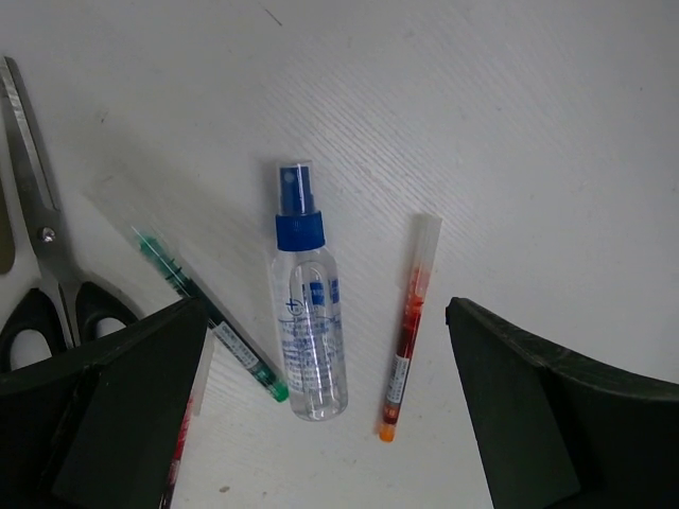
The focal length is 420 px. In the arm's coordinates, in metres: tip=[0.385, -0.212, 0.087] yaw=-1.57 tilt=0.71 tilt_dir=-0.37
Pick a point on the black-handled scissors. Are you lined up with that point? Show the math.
Black-handled scissors: pixel (65, 297)
Going straight down, the gripper lands at: (294, 265)
Error right in the image ≈ -0.105 m
Error up in the image ≈ -0.009 m
Image right, in the arm's axes = (cos(yaw), sin(yaw)) = (cos(-1.57), sin(-1.57)) = (0.001, -1.000)
Image up, in the arm's axes = (-sin(yaw), cos(yaw)) = (1.000, 0.001)
Move = error right × image right + error up × image up = -0.105 × (0.001, -1.000) + (-0.009) × (1.000, 0.001) = (-0.009, 0.105) m
New position = tip + move = (0.385, -0.212) + (-0.009, 0.105) = (0.376, -0.107) m
Distance to move = √((-0.009)² + 0.105²) = 0.105 m
Lined up (within 0.02 m)? 0.105 ≥ 0.02, so no
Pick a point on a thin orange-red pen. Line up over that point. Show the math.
Thin orange-red pen: pixel (428, 238)
Going straight down, the gripper lands at: (294, 265)
Error right in the image ≈ 0.079 m
Error up in the image ≈ 0.008 m
Image right, in the arm's axes = (cos(yaw), sin(yaw)) = (cos(-1.57), sin(-1.57)) = (0.001, -1.000)
Image up, in the arm's axes = (-sin(yaw), cos(yaw)) = (1.000, 0.001)
Move = error right × image right + error up × image up = 0.079 × (0.001, -1.000) + 0.008 × (1.000, 0.001) = (0.008, -0.079) m
New position = tip + move = (0.385, -0.212) + (0.008, -0.079) = (0.393, -0.291) m
Distance to move = √(0.008² + (-0.079)²) = 0.079 m
Lined up to begin with (within 0.02 m)? 0.079 ≥ 0.02, so no
